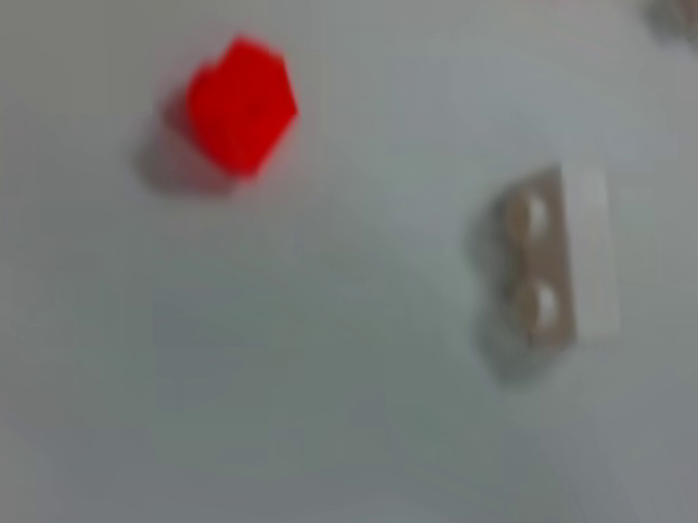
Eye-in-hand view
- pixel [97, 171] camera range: 0.182 m.
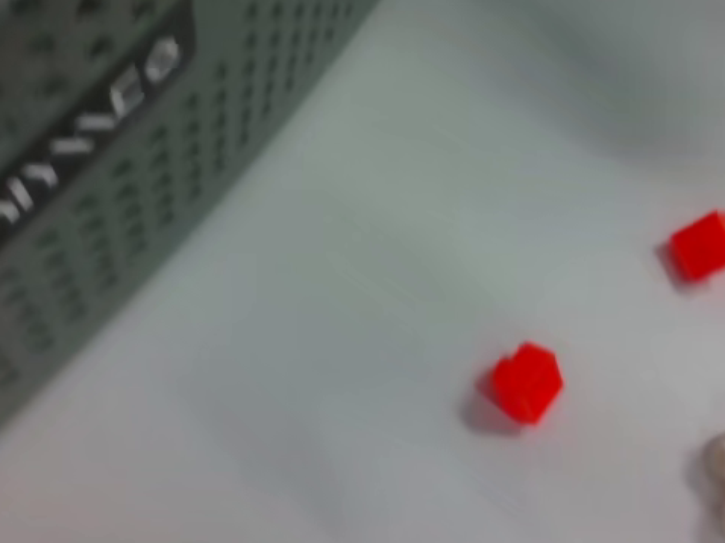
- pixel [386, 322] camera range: 0.261 m.
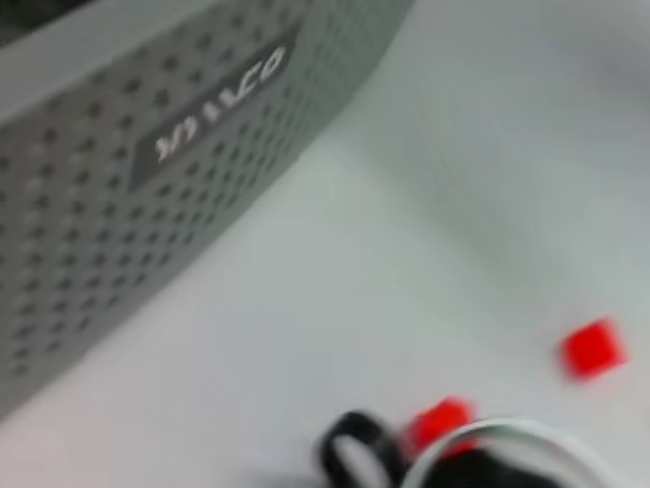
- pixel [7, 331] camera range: 0.244 m.
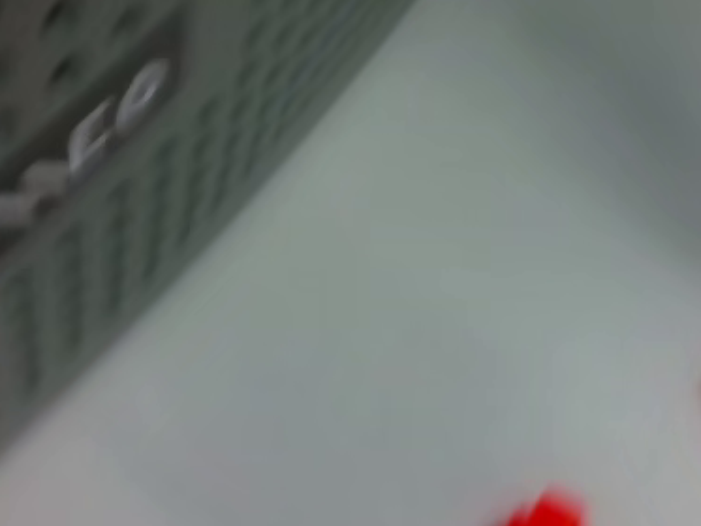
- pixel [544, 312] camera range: 0.277 m.
